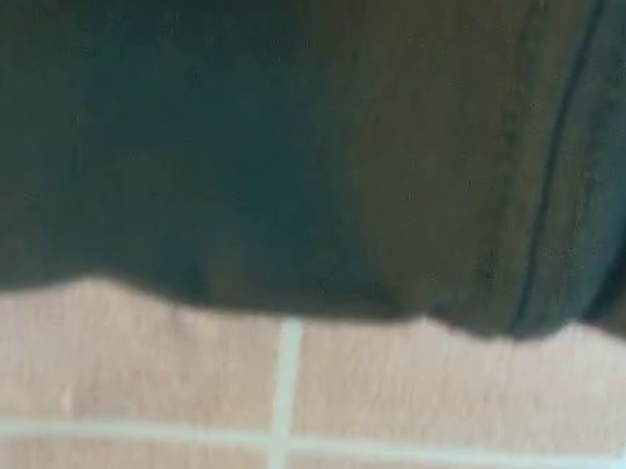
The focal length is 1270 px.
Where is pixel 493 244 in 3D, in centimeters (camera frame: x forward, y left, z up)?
(16.6, -2.2, -0.1)

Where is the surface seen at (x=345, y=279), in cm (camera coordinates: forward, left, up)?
(17.3, -0.4, -0.6)

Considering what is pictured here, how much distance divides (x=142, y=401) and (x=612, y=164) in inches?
2.85

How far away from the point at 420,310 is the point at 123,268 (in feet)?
0.132

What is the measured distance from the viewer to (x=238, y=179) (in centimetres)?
16.3

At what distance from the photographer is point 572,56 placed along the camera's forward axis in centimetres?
15.5

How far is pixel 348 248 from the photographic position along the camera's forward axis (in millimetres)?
169

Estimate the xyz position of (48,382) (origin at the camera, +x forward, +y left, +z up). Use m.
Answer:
(0.182, 0.038, -0.022)

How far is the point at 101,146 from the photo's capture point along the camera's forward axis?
159 millimetres

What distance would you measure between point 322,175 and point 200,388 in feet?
0.132

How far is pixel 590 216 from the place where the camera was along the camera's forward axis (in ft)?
0.541

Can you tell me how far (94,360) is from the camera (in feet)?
0.591

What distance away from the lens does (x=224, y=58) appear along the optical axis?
155 mm

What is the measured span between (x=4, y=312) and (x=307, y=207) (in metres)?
0.046

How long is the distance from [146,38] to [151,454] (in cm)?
6.8

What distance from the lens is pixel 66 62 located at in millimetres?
153

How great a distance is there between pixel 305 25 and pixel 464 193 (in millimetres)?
29

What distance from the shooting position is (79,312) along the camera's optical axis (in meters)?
0.176
